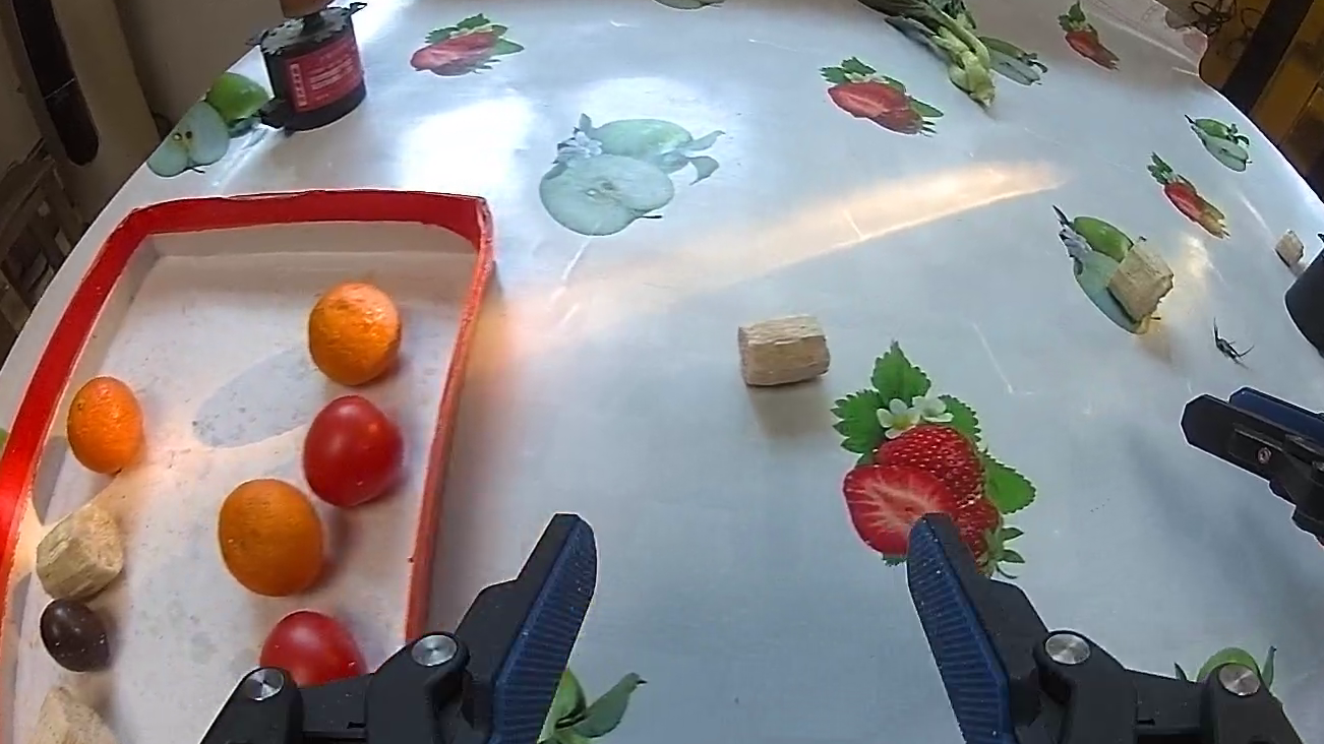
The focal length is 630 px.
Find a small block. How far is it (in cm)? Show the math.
Position in the image: (783, 350)
Edge pixels: (740, 358), (826, 344)
Apparent size = √((826 - 740)² + (358 - 344)²) = 87 px
Actual size ≈ 2.9 cm
Distance from the camera = focal length × actual size / apparent size = 630 × 2.9 / 87 = 21.0 cm
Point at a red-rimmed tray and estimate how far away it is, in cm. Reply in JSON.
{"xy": [230, 322], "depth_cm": 19.2}
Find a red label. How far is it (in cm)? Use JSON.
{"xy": [325, 74], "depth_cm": 25.8}
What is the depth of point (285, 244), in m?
0.214
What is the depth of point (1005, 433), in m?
0.228
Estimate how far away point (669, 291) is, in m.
0.242
